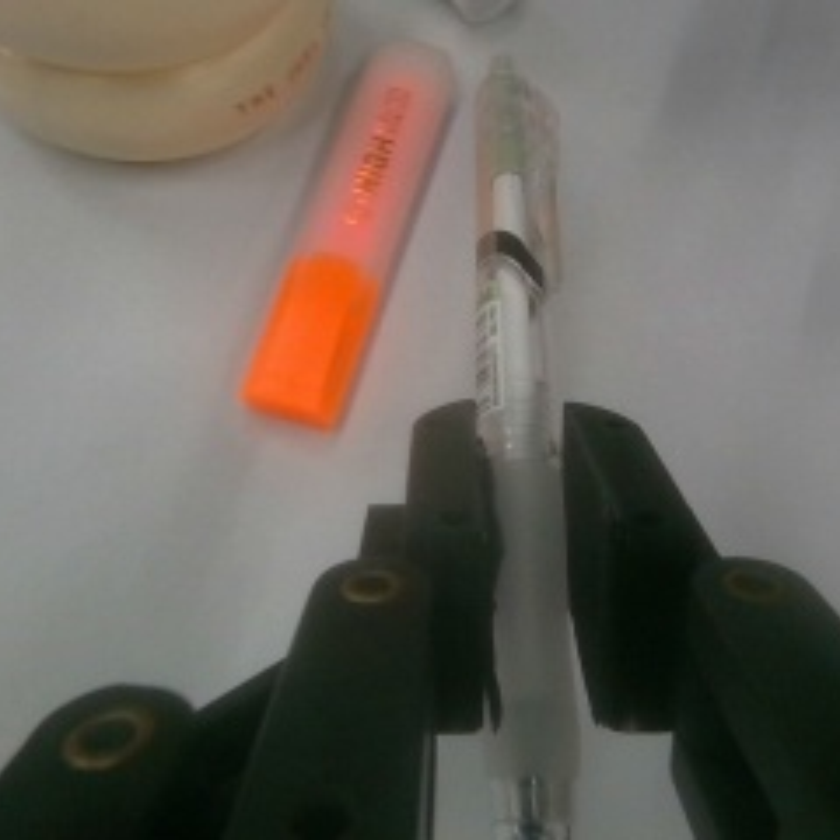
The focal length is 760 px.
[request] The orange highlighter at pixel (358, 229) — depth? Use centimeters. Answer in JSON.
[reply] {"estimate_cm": 19.6}
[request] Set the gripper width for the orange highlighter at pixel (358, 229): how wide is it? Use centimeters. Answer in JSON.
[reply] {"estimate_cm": 2.5}
